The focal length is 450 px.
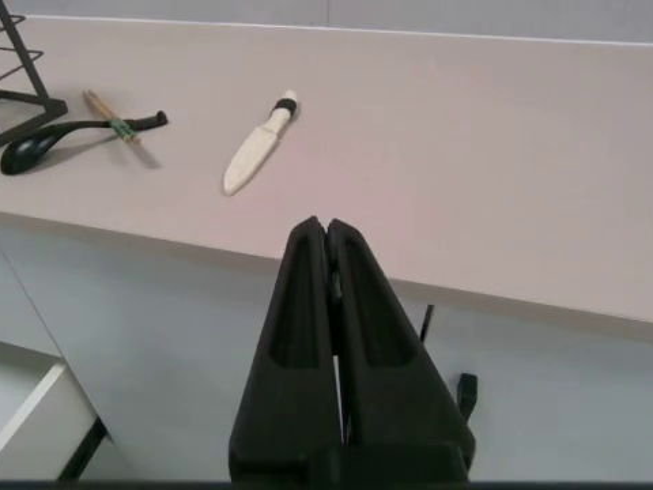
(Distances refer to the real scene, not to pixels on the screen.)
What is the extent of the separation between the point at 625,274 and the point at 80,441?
67.4cm

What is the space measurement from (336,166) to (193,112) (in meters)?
0.178

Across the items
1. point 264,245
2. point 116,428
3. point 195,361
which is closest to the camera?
point 264,245

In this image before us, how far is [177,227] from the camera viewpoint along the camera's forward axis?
13.79 inches

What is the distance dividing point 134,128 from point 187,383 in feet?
0.958

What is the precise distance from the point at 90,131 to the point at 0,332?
0.965 feet

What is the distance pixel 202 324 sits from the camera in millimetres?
422

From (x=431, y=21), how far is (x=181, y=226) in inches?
20.15

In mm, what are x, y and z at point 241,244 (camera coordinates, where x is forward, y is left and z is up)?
(339, 67, 0)

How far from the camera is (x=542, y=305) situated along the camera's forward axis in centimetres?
31.0

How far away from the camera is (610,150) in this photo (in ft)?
1.378

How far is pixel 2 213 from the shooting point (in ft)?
1.200

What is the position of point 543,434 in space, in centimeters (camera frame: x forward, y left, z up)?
(42.6, -20.0, -17.7)

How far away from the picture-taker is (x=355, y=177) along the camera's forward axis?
387 millimetres

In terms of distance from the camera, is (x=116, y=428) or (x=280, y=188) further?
(x=116, y=428)

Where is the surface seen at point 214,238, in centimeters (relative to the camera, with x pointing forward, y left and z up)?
(34.3, 8.9, 0.5)

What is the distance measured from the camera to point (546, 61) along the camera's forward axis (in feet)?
1.764

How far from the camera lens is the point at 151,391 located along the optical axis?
0.547m

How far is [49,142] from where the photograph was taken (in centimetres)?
40.0

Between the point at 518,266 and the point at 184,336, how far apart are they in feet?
1.034

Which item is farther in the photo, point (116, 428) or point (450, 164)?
point (116, 428)

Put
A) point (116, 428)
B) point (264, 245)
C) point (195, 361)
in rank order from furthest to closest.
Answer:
point (116, 428) → point (195, 361) → point (264, 245)
